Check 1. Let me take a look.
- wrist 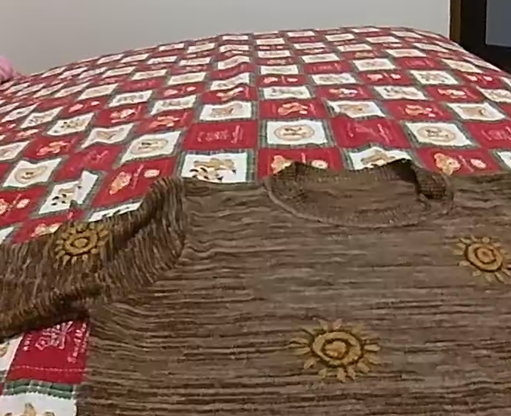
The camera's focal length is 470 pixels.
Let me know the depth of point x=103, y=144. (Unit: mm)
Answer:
609 mm.
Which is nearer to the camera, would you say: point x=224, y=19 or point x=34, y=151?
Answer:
Point x=34, y=151.
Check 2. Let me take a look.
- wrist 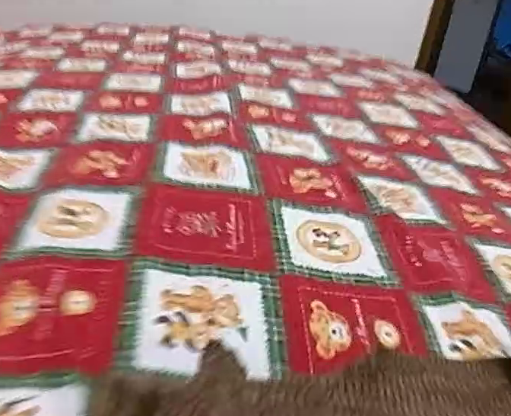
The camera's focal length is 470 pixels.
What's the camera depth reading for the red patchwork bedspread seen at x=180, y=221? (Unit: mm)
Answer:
I'd say 373 mm.
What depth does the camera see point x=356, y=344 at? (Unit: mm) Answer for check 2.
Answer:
That's 282 mm.
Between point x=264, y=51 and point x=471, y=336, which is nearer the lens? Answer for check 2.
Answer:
Point x=471, y=336, by the look of it.
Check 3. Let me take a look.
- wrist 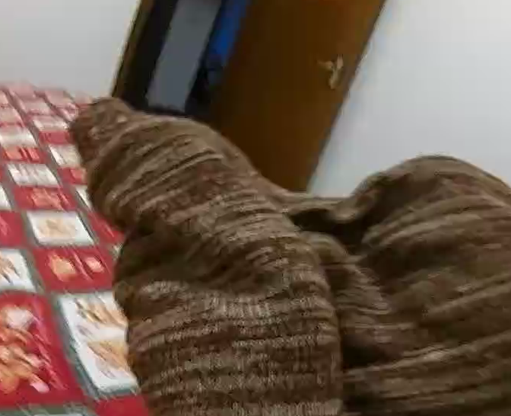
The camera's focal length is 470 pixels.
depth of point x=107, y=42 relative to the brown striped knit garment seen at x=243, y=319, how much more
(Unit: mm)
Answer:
About 2205 mm further away.
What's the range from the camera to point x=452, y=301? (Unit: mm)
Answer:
Approximately 115 mm.
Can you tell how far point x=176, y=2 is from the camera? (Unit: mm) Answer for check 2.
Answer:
Its depth is about 1791 mm.
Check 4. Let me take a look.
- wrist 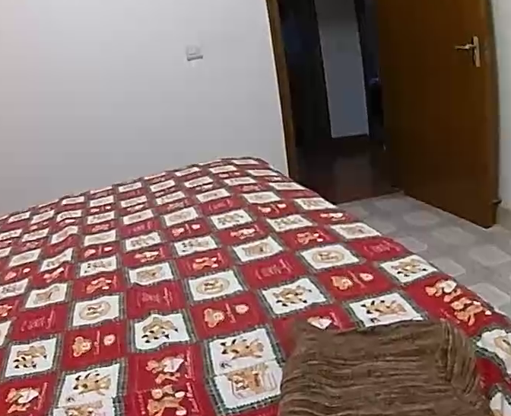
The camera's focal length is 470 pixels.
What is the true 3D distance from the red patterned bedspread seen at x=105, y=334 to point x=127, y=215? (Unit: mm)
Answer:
About 622 mm.
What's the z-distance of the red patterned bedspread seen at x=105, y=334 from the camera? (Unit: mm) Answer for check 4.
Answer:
Close to 624 mm.
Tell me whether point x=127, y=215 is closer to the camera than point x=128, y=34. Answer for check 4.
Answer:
yep
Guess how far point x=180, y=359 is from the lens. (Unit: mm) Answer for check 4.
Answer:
It's 547 mm away.
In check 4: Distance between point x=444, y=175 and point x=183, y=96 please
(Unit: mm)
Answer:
That's roughly 1552 mm.
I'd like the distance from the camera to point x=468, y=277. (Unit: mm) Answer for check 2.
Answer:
Somewhere near 362 mm.
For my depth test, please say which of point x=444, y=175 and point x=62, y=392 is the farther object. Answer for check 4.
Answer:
My answer is point x=444, y=175.
